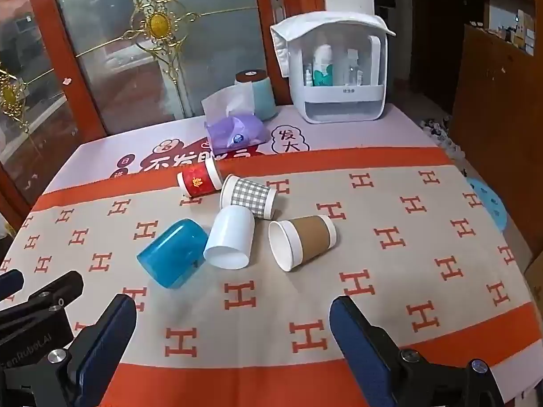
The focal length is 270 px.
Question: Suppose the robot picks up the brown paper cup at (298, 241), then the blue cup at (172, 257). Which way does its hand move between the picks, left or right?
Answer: Left.

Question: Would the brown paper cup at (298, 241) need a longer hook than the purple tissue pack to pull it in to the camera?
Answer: No.

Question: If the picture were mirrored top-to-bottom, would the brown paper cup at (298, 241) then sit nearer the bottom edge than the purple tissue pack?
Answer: No.

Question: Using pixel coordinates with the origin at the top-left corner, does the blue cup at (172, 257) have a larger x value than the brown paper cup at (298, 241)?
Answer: No.

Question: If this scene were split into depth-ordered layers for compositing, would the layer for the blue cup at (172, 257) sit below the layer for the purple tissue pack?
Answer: No.

